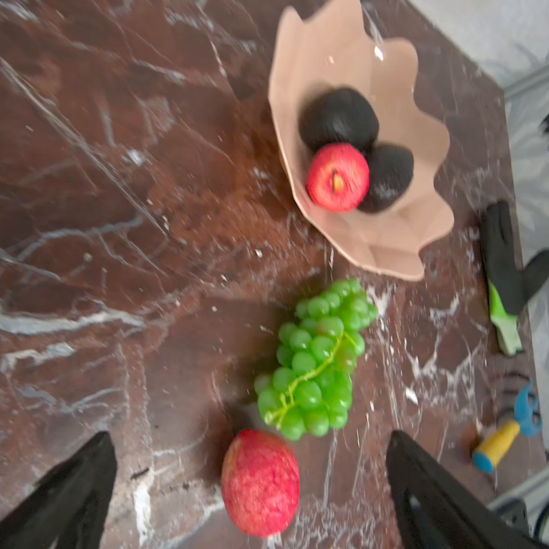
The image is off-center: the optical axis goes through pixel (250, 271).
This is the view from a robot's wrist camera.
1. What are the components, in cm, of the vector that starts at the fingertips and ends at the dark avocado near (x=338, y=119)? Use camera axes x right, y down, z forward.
8.2, -18.3, 18.8
